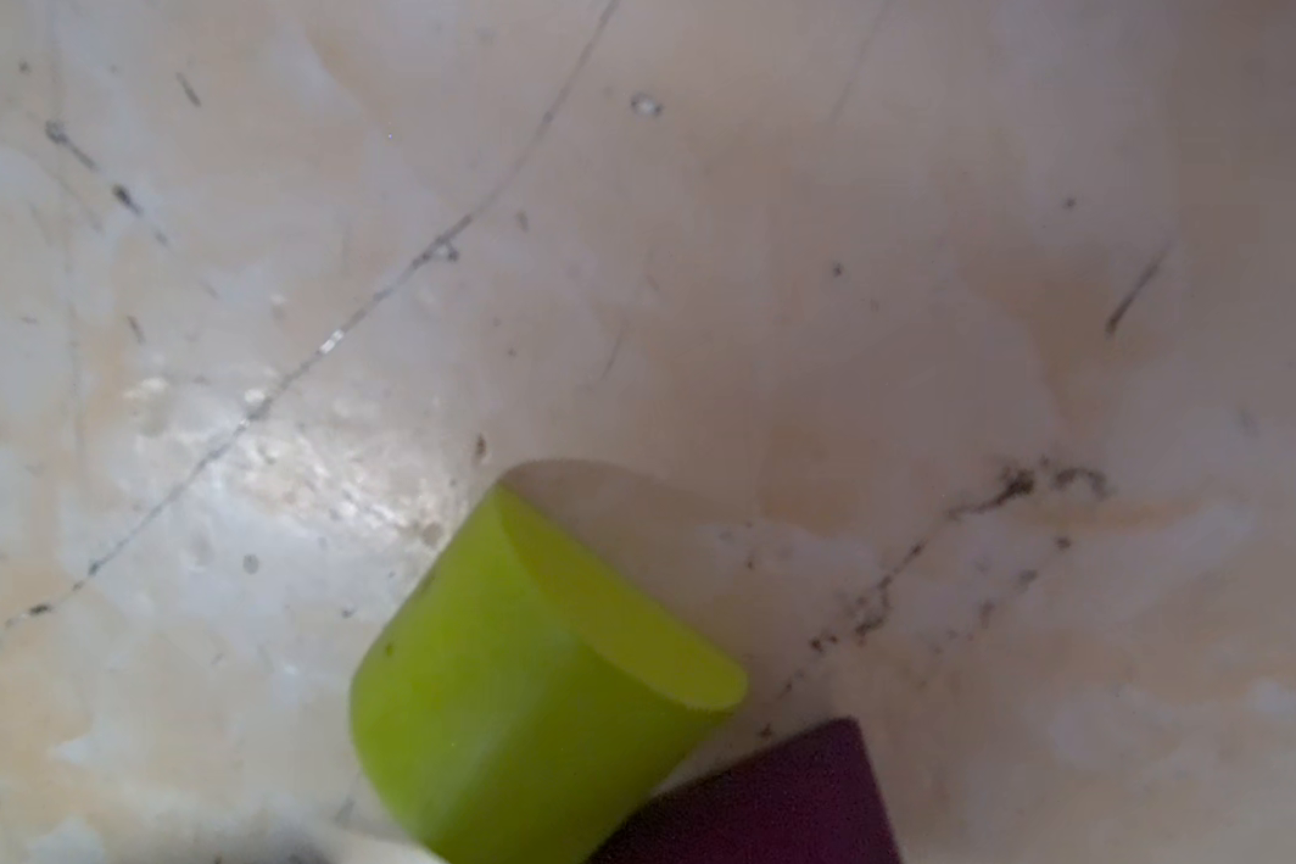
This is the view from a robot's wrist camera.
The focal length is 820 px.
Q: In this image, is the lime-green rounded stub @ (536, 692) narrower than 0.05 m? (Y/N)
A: Y
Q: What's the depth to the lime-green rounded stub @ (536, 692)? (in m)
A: 0.082 m
